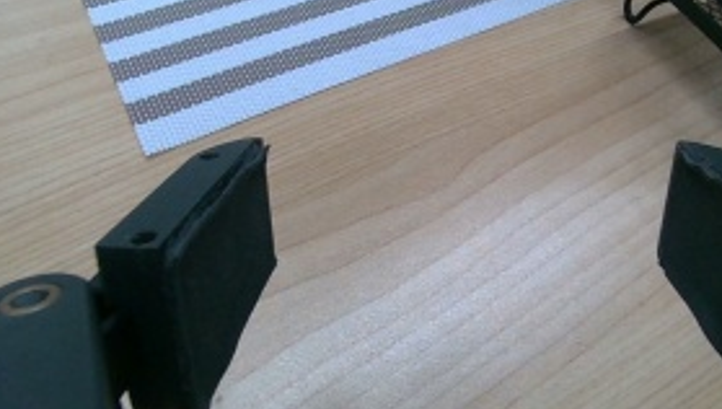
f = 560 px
Which has the lower depth value, pixel (524,394) or pixel (417,177)?
A. pixel (524,394) B. pixel (417,177)
-> A
Judging from the image, how far is pixel (492,407) from pixel (34,154)?
A. 8 cm B. 2 cm C. 16 cm D. 4 cm
-> C
What distance separates pixel (293,55) from the camera?
A. 22 cm B. 8 cm C. 11 cm D. 15 cm
-> A
Quick one: pixel (492,407) or pixel (34,154), which is farther out from the camera?
A. pixel (34,154) B. pixel (492,407)
-> A
What's the depth to pixel (146,110)?
A. 7 cm B. 12 cm C. 20 cm
-> C
